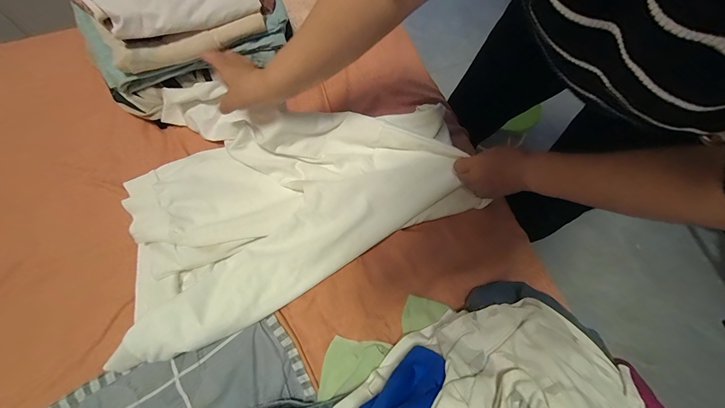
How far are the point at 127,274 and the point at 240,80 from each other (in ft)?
1.16

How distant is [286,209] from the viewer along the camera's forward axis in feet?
1.68

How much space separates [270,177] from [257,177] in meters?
0.02

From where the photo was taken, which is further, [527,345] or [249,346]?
[249,346]

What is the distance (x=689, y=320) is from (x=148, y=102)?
5.761 feet

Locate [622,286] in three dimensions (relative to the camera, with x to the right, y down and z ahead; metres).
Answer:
(1.005, 0.318, 1.181)

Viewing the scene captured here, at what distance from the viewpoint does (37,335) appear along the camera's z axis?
1.472 ft

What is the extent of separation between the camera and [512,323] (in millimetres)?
373

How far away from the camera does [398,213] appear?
0.51m

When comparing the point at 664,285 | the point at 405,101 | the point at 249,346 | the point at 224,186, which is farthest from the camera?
the point at 664,285

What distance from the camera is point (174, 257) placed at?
47.0cm

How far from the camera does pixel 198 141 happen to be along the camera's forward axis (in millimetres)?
570

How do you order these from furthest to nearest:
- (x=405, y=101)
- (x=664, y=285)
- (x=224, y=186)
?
1. (x=664, y=285)
2. (x=405, y=101)
3. (x=224, y=186)

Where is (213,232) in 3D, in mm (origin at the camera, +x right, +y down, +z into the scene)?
(-235, 45, 483)

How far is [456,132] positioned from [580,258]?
1.02 meters

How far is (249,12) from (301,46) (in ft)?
0.65

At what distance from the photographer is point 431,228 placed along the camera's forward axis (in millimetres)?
531

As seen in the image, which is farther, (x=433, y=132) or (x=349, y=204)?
(x=433, y=132)

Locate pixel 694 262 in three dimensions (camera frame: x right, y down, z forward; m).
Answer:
(1.219, 0.216, 1.120)

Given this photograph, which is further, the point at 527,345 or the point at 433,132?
the point at 433,132

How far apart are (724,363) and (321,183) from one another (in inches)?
64.78

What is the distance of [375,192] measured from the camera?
51.3 cm

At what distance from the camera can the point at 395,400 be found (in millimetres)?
340
